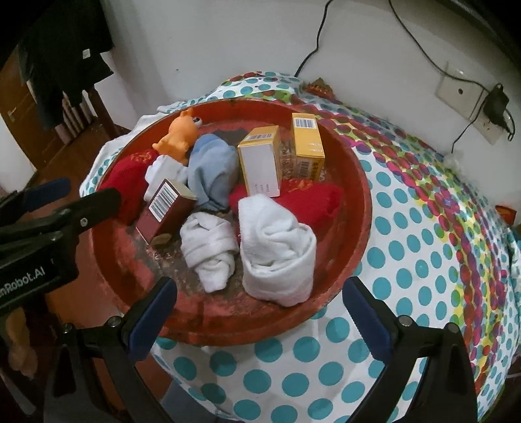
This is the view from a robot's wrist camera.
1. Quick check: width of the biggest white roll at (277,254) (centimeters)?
Around 5.1 cm
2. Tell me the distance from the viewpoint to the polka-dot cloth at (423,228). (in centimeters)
Around 20.4 cm
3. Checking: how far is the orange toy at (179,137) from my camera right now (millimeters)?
Around 222 mm
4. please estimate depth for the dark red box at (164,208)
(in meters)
Around 0.165 m
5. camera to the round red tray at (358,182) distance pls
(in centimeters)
Around 19.2 cm
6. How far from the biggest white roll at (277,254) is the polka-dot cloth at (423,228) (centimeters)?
Around 22.5 cm
